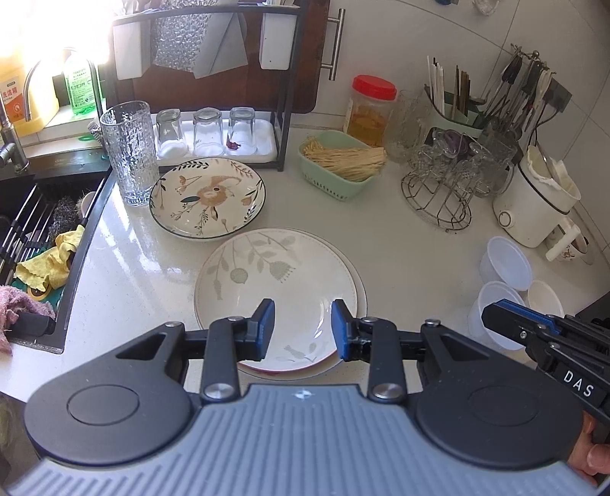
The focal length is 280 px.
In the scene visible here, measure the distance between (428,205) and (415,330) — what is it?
280 mm

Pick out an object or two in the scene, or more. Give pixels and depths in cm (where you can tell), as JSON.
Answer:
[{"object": "floral plate", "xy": [208, 198], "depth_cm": 44.2}, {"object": "tall glass", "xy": [130, 153]}, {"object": "sink", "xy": [34, 237]}, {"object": "white bowl", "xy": [543, 301], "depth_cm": 40.1}, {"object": "green basket", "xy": [339, 164], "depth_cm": 47.1}, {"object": "white leaf-patterned plate", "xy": [275, 275], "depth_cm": 36.6}]

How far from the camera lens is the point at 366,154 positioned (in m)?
0.46

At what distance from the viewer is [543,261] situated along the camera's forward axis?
1.665ft

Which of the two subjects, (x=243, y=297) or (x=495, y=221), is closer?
(x=243, y=297)

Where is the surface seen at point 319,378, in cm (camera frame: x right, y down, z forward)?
(1.7, 15.9, 30.1)

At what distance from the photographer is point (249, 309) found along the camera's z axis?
1.104 feet

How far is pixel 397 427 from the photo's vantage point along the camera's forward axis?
1.85 inches

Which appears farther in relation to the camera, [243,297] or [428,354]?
[243,297]

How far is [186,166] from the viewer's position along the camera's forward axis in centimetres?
45.9

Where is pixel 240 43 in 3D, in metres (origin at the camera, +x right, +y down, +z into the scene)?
(-0.096, -0.294, 0.347)

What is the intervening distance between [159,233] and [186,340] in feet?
1.15

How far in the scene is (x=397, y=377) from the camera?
0.209 feet

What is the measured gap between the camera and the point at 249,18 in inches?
12.35

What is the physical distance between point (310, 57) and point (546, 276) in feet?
2.28

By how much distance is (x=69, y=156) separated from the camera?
1.559 feet

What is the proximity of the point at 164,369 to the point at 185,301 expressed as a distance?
0.29 m

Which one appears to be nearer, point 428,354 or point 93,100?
point 428,354
